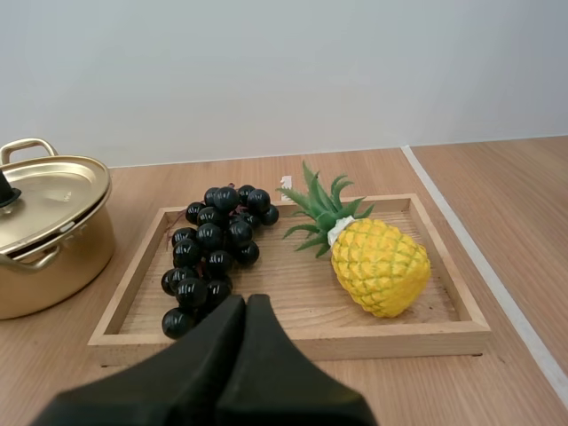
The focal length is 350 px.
Which of the pineapple seen at [379, 265] and the surface at [74, 353] is the camera farther from?
A. the pineapple seen at [379, 265] B. the surface at [74, 353]
Answer:
B
The pineapple seen at [379, 265] from the surface at [475, 115], distance?
A. 164mm B. 1496mm C. 717mm D. 343mm
Answer:
D
what depth is the surface at [475, 115] at
A. 452mm B. 726mm C. 1167mm D. 1875mm
Answer:
A
Is the surface at [387, 329] or the surface at [536, 270] the nearer one?
A. the surface at [387, 329] B. the surface at [536, 270]
Answer:
A
Compute the depth of the surface at [193, 67] in camera coordinates.
A. 752mm B. 414mm
Answer:
B
Give me the depth of the surface at [532, 179].
A. 1626mm B. 387mm C. 625mm D. 1008mm
Answer:
B
